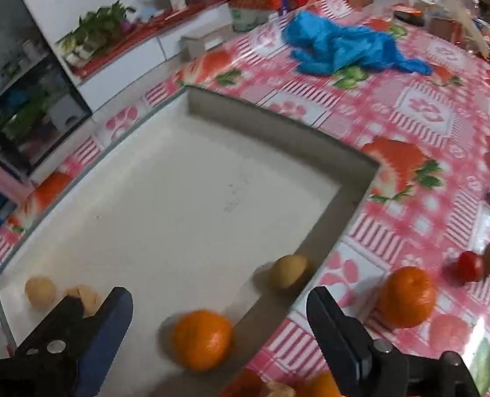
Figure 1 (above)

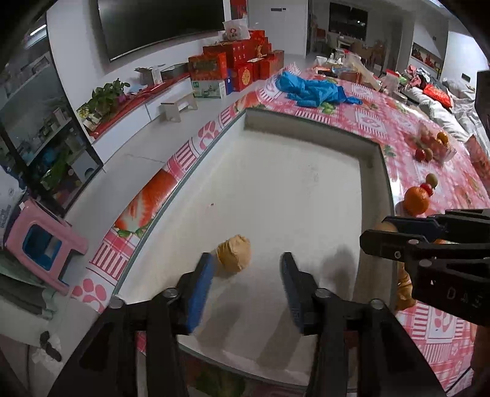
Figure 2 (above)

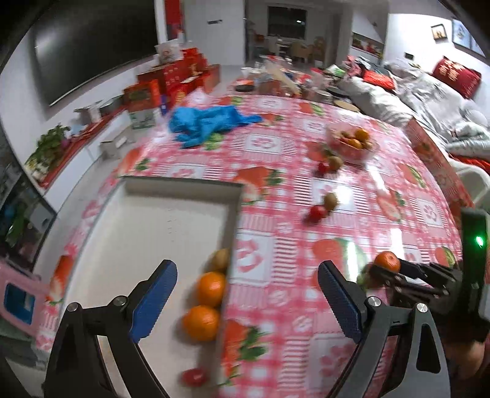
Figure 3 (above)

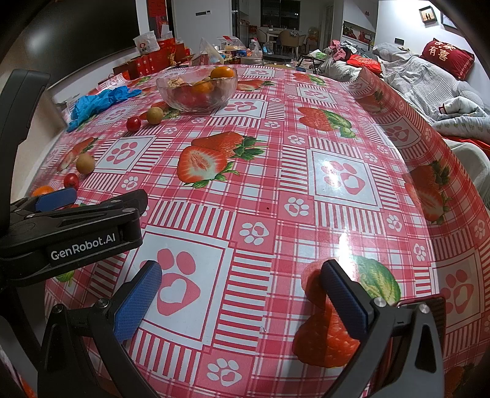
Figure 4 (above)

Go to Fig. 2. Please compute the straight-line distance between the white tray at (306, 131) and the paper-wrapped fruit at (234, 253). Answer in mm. 206
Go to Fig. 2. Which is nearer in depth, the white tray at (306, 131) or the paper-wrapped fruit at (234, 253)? paper-wrapped fruit
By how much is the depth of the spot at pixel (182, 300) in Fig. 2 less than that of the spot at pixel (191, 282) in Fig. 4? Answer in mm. 34
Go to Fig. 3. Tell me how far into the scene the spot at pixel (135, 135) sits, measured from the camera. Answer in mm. 1500
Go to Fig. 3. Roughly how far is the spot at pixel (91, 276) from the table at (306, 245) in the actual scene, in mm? 301
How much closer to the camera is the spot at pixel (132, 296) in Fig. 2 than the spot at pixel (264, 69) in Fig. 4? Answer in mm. 273
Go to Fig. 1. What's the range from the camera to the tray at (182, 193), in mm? 225
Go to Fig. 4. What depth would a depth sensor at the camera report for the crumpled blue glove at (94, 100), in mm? 287
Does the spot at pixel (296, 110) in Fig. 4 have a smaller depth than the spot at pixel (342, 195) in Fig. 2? no
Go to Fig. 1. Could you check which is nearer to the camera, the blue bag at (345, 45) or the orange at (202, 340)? orange
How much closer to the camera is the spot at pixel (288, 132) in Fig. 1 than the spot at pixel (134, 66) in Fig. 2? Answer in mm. 868
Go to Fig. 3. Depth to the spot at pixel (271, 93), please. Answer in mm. 684
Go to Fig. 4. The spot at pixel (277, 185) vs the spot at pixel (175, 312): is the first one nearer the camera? no
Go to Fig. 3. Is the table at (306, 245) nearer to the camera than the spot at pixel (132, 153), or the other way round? table at (306, 245)
